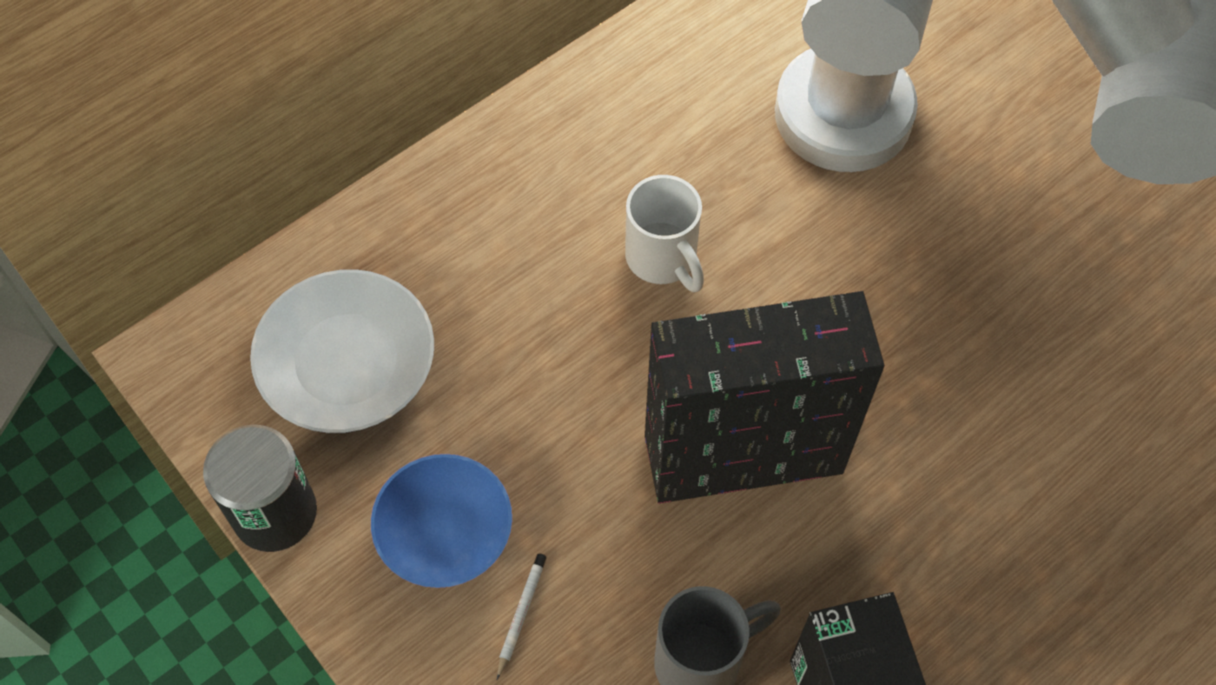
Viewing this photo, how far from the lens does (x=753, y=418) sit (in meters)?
1.158

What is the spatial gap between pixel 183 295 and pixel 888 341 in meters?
0.658

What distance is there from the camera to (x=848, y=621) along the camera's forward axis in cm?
110.1

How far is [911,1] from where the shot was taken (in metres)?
1.253

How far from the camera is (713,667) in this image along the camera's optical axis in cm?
122.2

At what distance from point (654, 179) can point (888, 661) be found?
492 millimetres

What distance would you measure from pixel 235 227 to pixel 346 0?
295mm

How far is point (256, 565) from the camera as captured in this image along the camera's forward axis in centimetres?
126.5

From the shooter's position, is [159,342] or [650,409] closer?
[650,409]

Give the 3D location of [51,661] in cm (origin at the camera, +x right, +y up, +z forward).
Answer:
(-78.5, -45.1, 208.7)

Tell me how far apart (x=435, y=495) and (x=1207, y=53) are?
71.0 cm

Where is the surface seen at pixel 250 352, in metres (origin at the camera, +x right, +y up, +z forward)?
(-0.328, -0.009, 1.358)

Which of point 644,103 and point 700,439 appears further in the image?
point 644,103

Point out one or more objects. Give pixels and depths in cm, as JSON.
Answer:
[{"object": "can", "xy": [261, 488], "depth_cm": 118.0}, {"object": "box", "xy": [758, 395], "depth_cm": 112.0}]

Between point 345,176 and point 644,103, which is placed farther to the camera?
point 345,176

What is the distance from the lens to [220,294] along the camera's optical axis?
138.6 cm

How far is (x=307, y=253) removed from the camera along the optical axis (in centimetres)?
140.6

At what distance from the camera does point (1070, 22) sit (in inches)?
43.17
